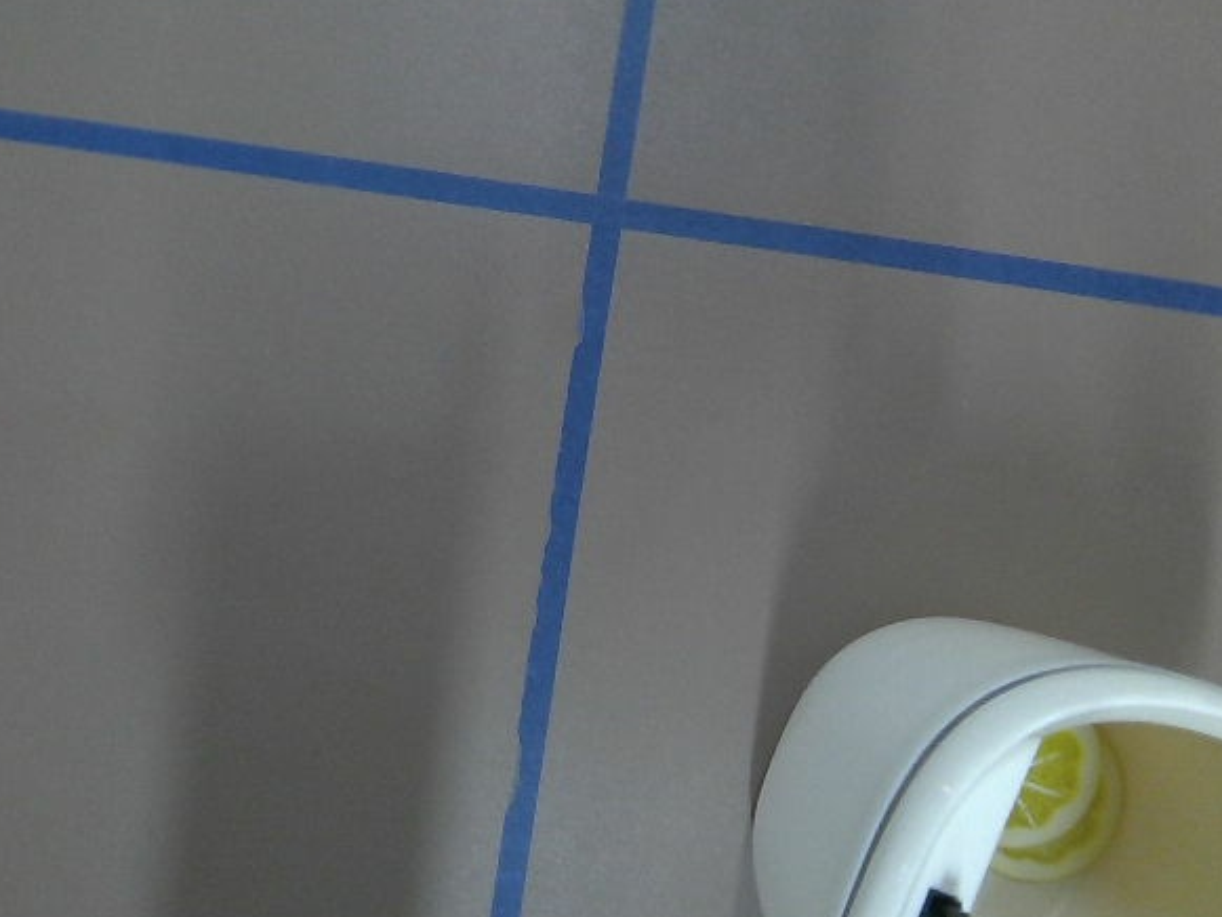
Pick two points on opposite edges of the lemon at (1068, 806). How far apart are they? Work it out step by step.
Real size ≈ 5.4 cm
Edges: (1038, 880), (1099, 734)
Size in pixels = √((1099 - 1038)² + (880 - 734)²) = 158 px
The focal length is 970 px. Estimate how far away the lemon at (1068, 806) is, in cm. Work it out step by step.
Distance = focal length · real size / size in pixels = 970 · 5.4 / 158 = 33.2 cm
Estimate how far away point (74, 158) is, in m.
0.33
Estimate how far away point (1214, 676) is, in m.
0.33
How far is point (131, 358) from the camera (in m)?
0.33
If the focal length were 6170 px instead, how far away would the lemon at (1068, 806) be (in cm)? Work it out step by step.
Distance = focal length · real size / size in pixels = 6170 · 5.4 / 158 = 210.9 cm
